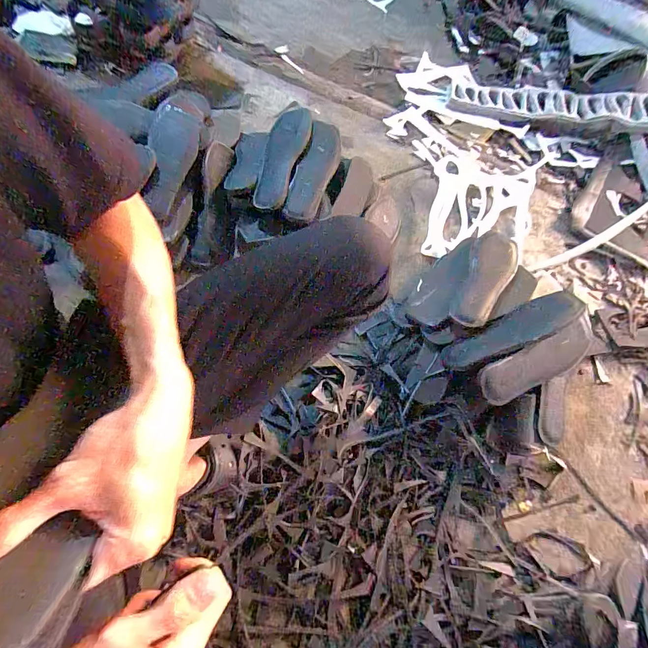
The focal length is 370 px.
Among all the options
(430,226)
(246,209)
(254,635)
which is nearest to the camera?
(254,635)

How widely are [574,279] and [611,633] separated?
0.64m

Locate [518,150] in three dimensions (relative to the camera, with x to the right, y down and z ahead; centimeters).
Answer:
(52.0, -46.5, 100.0)

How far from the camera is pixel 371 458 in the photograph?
0.62m

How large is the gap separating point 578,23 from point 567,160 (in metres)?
0.44

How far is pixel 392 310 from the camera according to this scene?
72.6 cm

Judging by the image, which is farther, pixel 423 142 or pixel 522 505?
pixel 423 142

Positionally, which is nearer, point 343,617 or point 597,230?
point 343,617

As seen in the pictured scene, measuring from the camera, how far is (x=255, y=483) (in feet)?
1.86

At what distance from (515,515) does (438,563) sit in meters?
0.16

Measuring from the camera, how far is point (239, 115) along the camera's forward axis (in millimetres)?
935

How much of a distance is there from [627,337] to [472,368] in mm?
427

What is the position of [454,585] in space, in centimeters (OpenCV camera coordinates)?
(19.9, 40.1, 57.3)

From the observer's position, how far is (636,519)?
65.3 cm

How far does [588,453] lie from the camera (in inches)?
26.86

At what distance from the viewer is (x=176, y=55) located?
83.8 centimetres

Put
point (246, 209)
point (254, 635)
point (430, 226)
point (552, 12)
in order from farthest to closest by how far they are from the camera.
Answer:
point (552, 12) → point (430, 226) → point (246, 209) → point (254, 635)

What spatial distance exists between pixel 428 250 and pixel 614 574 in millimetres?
649

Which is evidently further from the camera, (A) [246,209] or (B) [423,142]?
(B) [423,142]

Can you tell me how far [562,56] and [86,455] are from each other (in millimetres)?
1481

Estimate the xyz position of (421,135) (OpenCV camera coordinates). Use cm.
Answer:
(25.1, -48.8, 96.6)

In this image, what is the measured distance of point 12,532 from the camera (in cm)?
21.3

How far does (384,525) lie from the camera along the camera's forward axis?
59.5 centimetres
